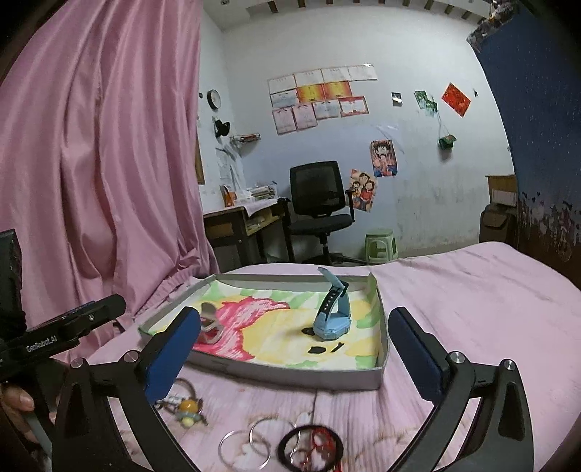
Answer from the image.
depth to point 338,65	1.75 m.
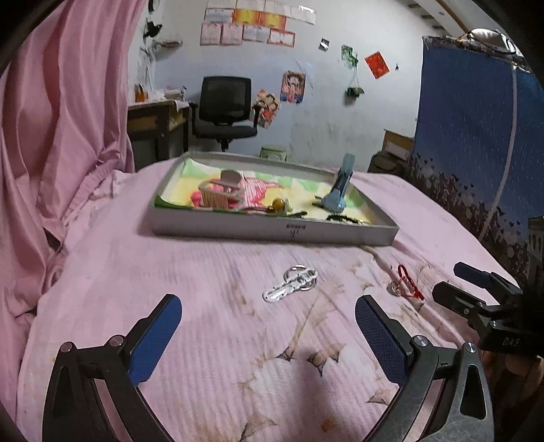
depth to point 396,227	0.28 m.
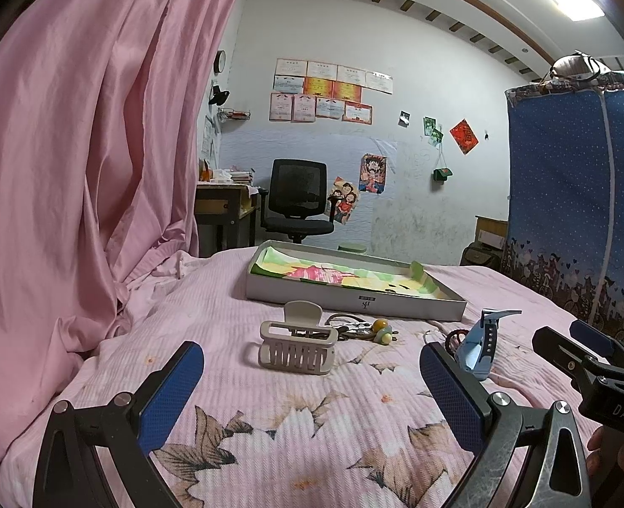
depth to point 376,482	0.09 m.
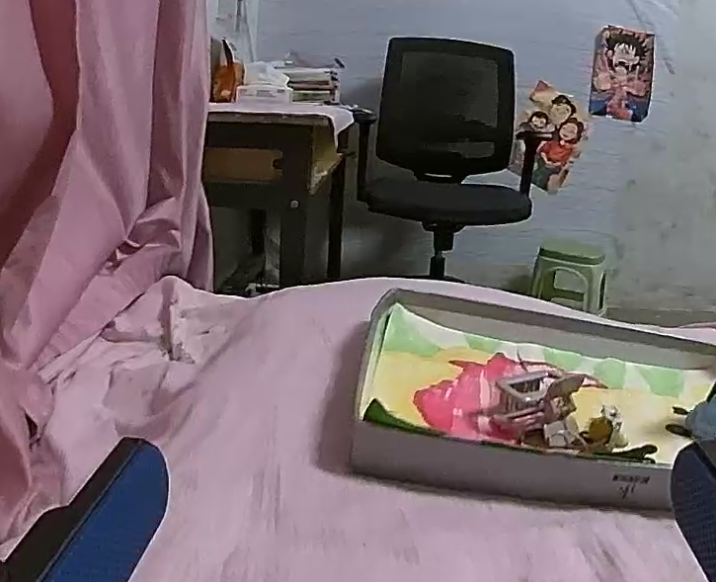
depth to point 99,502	0.09 m.
